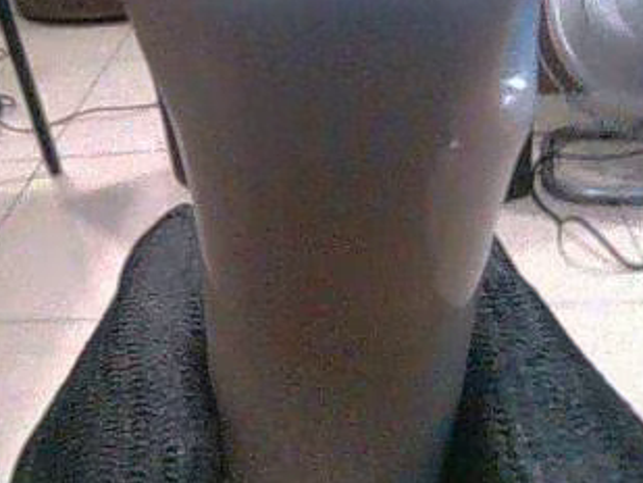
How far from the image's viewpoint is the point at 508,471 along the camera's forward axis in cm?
6.0

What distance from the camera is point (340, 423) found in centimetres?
5.9

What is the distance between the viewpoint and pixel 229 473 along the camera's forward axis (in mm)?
65

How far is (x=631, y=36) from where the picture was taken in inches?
45.84

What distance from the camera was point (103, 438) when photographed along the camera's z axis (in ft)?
0.200

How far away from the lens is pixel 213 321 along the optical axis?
0.061 metres

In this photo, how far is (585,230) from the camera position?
1.191 m

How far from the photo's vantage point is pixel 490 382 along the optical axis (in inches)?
2.56

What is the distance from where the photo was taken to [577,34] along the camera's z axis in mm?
1187
